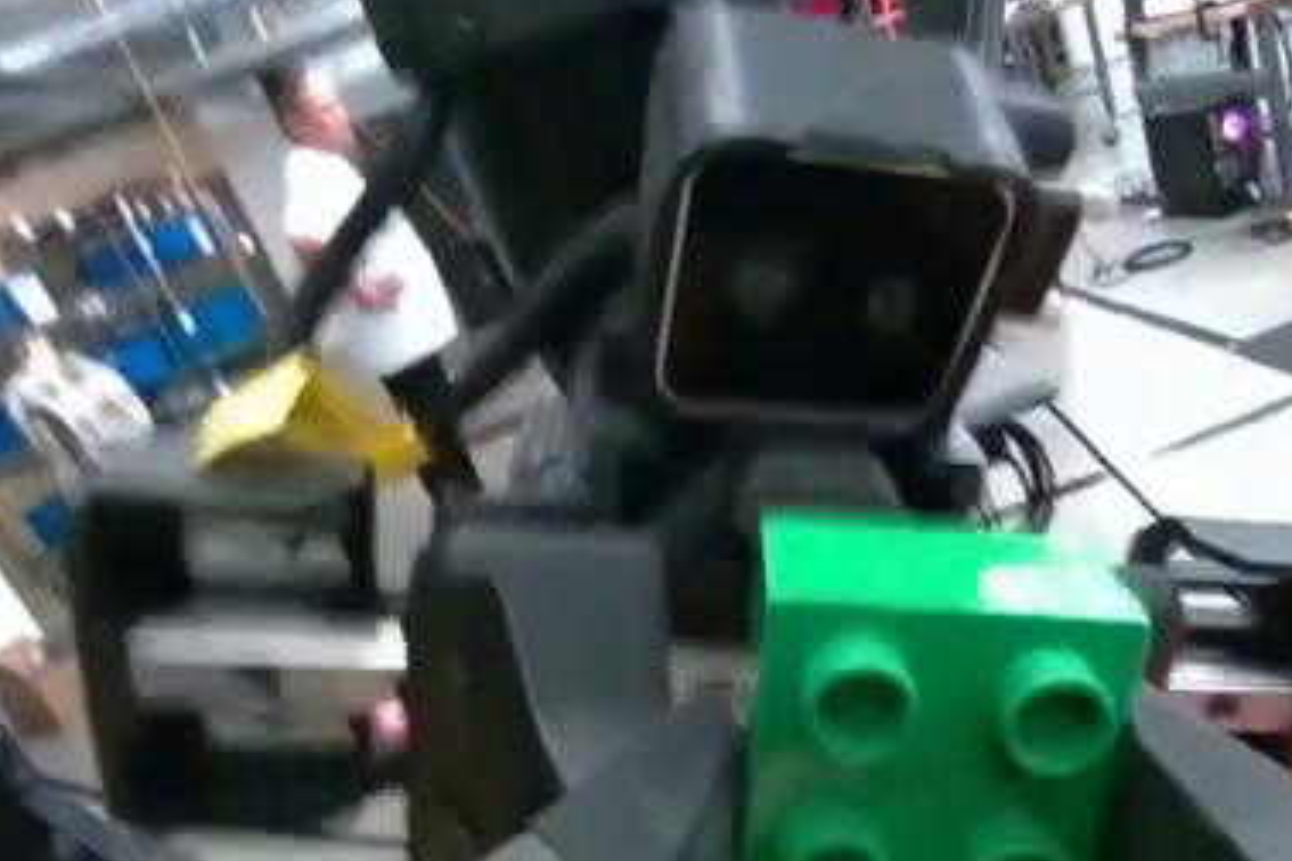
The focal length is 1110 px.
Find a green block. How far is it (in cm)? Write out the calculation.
Pixel: (938, 784)
Opposite edges: (742, 832), (1091, 852)
Size in pixels = sqrt((1091 - 742)^2 + (852 - 832)^2) = 350 px
True size ≈ 2.8 cm
Distance from the camera = focal length * true size / size in pixels = 1110 * 2.8 / 350 = 8.9 cm
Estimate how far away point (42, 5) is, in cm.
413.3
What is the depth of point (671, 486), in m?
0.159
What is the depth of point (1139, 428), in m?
3.261
